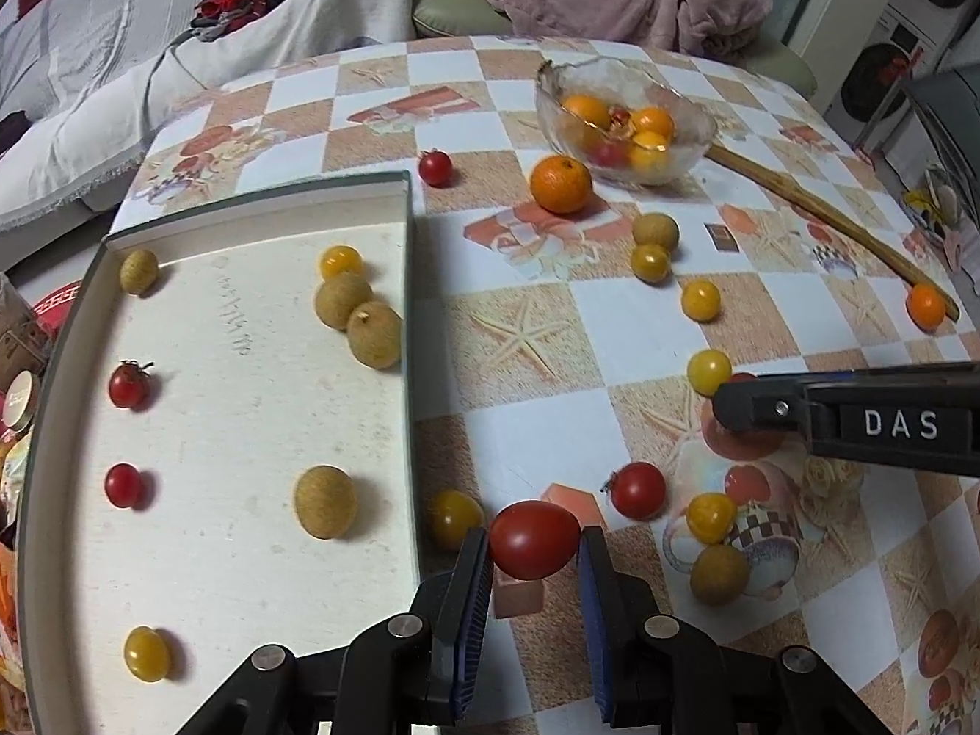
* **the red cherry tomato near [532, 537] width:** 2.3 cm
* **farther of the red cherry tomato near [532, 537] and the tan fruit near [374, 327]:** The tan fruit
